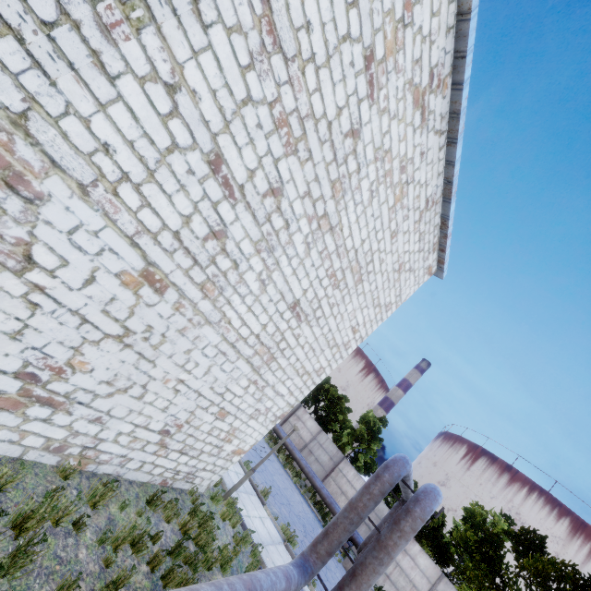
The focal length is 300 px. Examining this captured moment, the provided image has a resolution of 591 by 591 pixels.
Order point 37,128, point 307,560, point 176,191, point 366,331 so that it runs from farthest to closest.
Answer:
point 366,331 → point 307,560 → point 176,191 → point 37,128

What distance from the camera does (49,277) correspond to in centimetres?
384

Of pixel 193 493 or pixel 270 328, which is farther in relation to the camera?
pixel 193 493

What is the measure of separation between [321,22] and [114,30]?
9.32 ft

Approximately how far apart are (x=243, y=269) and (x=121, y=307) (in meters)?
2.13

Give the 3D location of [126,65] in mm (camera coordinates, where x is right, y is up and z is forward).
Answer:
(-1872, 2560, 3283)

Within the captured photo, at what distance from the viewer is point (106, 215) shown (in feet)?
12.7

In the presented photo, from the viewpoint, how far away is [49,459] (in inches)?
204

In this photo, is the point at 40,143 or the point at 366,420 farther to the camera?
the point at 366,420

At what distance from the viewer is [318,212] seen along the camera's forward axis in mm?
6121

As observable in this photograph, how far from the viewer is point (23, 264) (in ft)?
11.8

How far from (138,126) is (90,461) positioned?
6072 millimetres

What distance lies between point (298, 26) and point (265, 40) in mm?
582

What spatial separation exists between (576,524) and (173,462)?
292 ft

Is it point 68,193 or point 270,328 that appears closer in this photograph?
point 68,193

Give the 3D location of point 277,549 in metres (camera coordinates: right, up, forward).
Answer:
(-0.64, -9.09, 10.56)

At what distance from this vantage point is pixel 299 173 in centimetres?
536

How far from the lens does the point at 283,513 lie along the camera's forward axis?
13867 mm

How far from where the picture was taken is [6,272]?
3.55m

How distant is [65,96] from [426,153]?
7.20 meters

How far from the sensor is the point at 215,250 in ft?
16.8

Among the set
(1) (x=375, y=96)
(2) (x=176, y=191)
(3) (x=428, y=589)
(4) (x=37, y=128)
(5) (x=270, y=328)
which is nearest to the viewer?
(4) (x=37, y=128)

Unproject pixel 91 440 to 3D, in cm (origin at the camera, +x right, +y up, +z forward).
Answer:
(-380, -270, 552)
